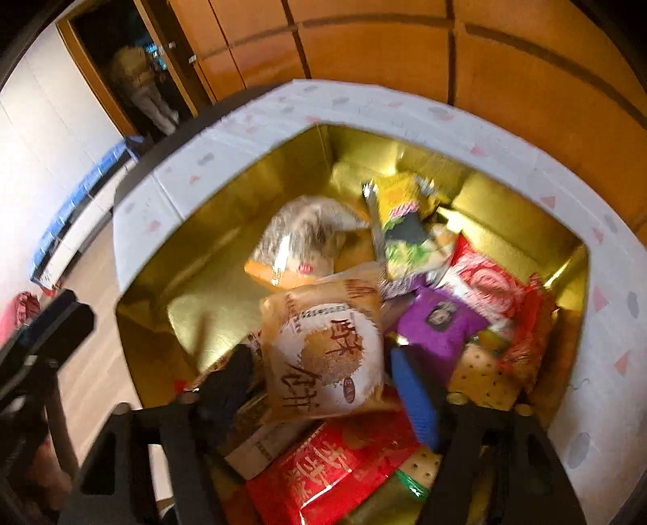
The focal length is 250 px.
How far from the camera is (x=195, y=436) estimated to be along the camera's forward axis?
0.185ft

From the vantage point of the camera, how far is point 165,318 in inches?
7.86

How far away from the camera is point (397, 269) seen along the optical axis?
148 millimetres

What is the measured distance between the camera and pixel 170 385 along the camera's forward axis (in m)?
0.160

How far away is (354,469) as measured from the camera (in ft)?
0.333

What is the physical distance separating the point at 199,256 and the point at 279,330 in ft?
0.475

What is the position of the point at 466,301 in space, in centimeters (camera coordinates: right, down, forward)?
(9.0, 1.2, 13.7)

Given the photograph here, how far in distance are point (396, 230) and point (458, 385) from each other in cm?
10.4

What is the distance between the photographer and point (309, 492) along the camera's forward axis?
0.327 ft

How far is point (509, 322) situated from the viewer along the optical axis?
5.00 inches

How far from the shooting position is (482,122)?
0.833 feet

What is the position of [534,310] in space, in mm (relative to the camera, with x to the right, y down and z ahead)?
(134, 18, 113)

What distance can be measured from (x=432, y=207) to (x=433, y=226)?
3.0cm

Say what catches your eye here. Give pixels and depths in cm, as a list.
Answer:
- tan pastry packet (324, 351): 11.4 cm
- gold tin (210, 242): 21.9 cm
- red packet (336, 469): 10.4 cm
- purple packet (439, 323): 12.3 cm
- silver-and-orange packet (299, 246): 16.0 cm

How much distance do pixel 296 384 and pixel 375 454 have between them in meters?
0.056

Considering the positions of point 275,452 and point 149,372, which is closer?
point 275,452

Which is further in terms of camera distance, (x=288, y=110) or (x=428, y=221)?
(x=288, y=110)

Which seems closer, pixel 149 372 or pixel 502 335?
pixel 502 335
